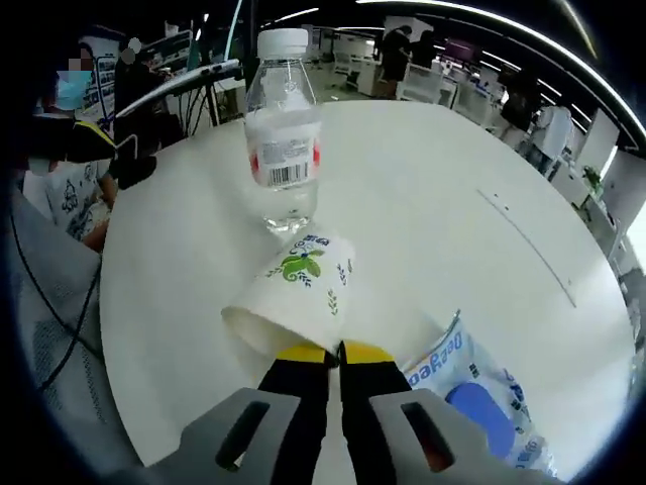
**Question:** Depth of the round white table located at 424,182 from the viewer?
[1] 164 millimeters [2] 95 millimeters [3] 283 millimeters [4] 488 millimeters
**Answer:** 3

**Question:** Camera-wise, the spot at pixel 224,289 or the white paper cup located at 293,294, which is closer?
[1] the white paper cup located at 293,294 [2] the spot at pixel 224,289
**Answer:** 1

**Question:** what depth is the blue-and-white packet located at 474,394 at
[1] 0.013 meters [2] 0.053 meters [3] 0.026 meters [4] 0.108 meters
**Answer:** 4

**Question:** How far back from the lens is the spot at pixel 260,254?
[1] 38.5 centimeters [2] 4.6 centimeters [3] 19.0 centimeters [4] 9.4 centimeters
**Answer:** 3

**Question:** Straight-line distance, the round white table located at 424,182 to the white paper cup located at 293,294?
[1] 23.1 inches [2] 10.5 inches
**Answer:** 2

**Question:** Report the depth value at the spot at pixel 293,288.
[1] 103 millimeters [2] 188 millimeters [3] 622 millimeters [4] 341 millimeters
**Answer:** 1

